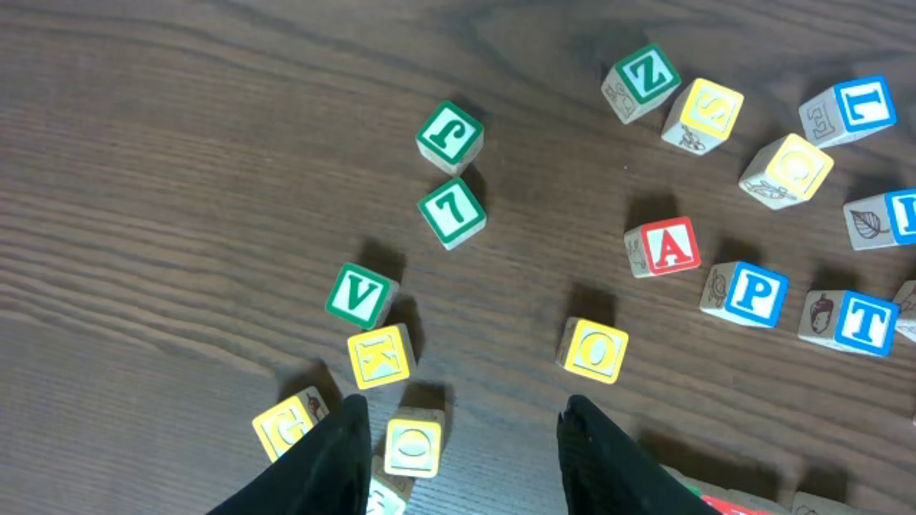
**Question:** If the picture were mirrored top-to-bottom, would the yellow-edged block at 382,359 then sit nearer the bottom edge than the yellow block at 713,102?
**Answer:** no

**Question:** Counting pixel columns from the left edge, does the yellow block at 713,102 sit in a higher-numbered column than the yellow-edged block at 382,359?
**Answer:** yes

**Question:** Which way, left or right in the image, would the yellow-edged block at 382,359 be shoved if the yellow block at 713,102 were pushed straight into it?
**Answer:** left

